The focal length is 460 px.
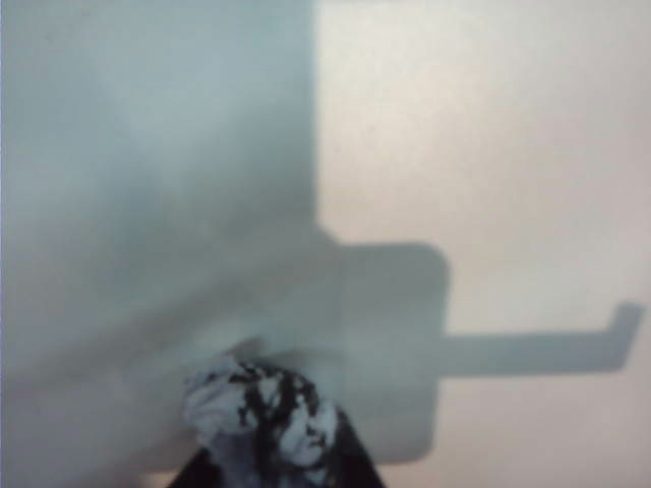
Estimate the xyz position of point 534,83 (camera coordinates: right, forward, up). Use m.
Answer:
(0.034, 0.079, 0.028)

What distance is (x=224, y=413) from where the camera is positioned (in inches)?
3.31

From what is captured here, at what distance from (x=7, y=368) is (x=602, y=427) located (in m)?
0.147

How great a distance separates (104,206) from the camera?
0.087 meters

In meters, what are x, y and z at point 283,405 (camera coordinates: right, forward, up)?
(-0.009, 0.084, -0.029)

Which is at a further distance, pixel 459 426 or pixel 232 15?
pixel 459 426

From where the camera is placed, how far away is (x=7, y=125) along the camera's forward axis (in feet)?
0.261

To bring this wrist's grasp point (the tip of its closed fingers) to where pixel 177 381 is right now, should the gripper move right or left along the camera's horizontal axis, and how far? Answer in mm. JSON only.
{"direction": "left", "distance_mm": 27}

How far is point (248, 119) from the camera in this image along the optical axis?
0.264 ft

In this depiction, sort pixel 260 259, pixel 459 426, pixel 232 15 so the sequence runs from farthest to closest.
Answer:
pixel 459 426 > pixel 260 259 > pixel 232 15

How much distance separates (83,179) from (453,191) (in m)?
0.068

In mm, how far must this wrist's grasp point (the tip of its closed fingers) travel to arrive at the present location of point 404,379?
31

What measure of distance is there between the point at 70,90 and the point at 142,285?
0.039 meters

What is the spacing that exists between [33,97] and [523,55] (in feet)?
0.269

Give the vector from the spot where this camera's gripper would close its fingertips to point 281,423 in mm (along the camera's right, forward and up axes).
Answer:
(0, -13, 6)

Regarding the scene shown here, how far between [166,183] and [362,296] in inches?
1.79

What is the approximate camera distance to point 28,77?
0.076m

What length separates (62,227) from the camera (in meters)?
0.089

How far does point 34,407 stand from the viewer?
4.39 inches

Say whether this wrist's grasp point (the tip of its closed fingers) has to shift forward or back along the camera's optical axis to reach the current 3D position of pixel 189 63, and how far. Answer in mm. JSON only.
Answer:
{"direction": "back", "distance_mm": 19}

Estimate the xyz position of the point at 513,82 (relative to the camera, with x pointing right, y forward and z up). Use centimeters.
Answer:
(3.0, 7.9, 2.8)

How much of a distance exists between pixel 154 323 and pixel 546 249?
0.084 meters

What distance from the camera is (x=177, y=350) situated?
10.4cm

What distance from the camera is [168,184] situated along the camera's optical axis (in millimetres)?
85

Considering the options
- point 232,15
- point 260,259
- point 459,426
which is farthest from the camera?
point 459,426

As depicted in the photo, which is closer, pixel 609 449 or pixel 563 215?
pixel 563 215

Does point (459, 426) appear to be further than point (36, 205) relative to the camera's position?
Yes
